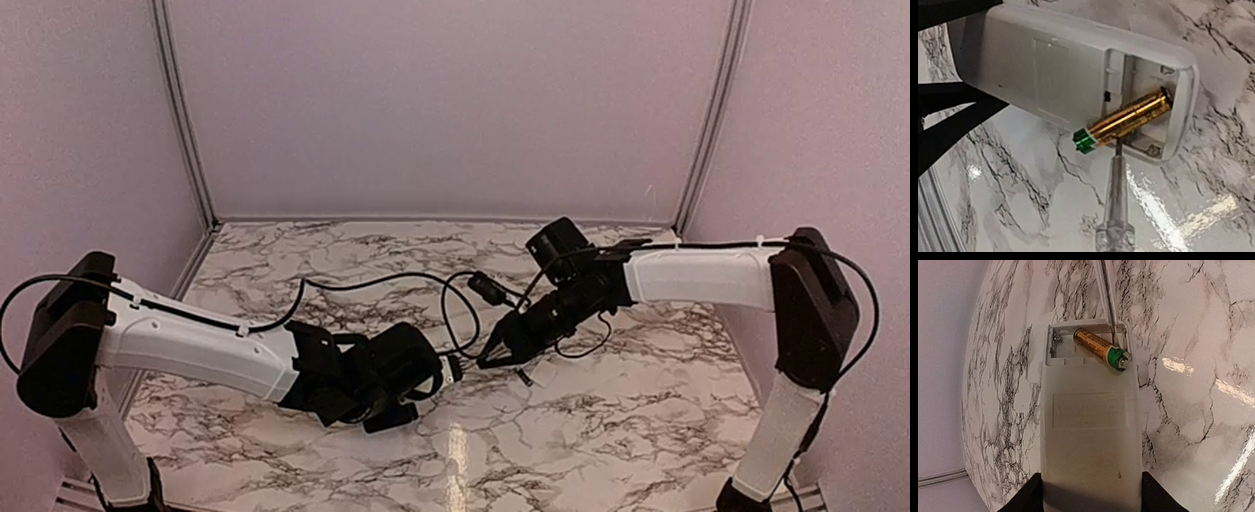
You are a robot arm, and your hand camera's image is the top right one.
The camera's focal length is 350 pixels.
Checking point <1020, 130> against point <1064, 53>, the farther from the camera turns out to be point <1020, 130>.
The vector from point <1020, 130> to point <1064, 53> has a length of thirteen centimetres.
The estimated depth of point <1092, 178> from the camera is twenty-two centimetres.
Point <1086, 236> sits twenty-two centimetres from the camera.
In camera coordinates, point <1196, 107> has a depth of eighteen centimetres.
